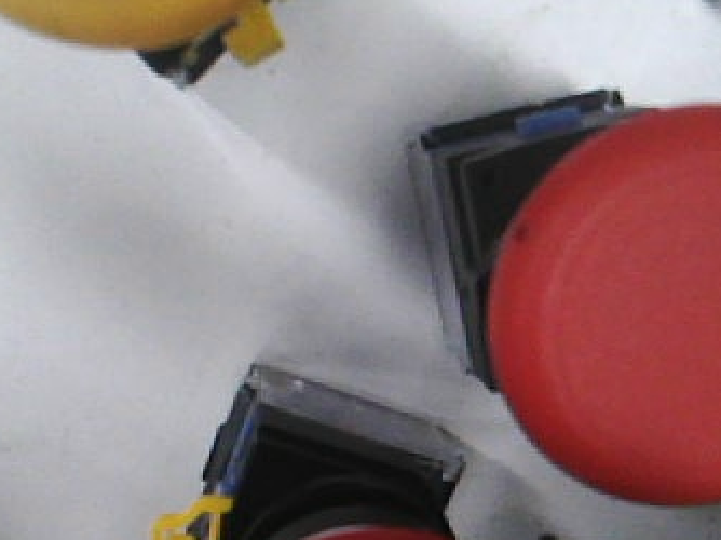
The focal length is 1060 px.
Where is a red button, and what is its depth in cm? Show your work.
Pixel: (694, 288)
Edges: (691, 106), (691, 502)
Size in pixels = 502 - 106 = 396 px
Physical size: about 3.8 cm
Distance from the camera = focal length * physical size / size in pixels = 1060 * 3.8 / 396 = 10.2 cm
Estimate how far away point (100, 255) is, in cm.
16.7
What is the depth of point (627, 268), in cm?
9.7
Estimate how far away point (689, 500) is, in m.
0.104
